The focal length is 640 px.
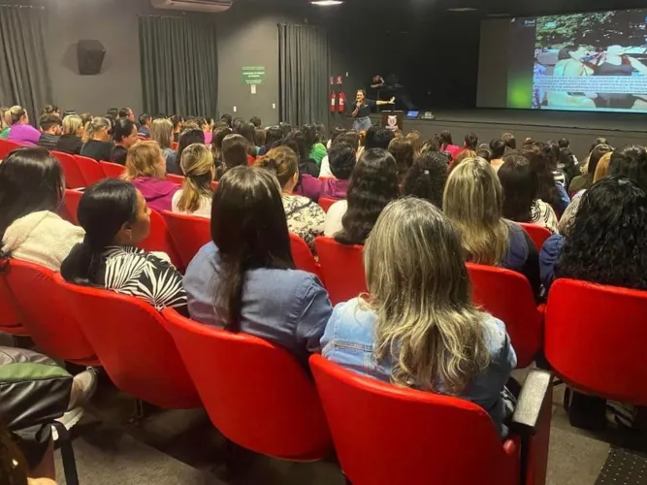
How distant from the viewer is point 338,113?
14249mm

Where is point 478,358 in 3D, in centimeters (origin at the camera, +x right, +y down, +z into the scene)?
(36, 27, 151)

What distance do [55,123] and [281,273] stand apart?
19.8 feet

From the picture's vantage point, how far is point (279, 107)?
43.1 feet

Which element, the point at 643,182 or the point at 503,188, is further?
the point at 503,188

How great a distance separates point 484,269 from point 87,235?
4.64 feet

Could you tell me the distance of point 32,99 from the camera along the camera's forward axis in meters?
9.45

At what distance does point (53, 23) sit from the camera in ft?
31.6

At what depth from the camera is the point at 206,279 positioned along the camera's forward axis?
1955mm

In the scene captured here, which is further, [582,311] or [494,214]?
[494,214]

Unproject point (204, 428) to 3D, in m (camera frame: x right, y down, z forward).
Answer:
(-0.47, 0.73, 2.49)

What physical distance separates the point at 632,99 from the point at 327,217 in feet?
36.6

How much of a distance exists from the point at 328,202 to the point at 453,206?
123cm

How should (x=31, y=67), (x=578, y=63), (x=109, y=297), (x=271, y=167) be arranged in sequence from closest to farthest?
(x=109, y=297) < (x=271, y=167) < (x=31, y=67) < (x=578, y=63)

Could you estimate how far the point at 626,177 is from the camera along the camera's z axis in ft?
7.60

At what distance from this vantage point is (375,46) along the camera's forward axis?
14869 millimetres

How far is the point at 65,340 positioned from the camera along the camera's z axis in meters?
2.34

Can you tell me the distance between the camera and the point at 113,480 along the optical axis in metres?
2.16

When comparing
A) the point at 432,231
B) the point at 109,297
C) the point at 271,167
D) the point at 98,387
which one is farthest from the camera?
the point at 271,167

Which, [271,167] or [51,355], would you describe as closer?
[51,355]

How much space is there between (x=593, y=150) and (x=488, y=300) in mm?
3035

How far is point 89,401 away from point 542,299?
1.95 meters

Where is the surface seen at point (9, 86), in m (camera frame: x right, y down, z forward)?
(-4.64, -2.30, 9.20)
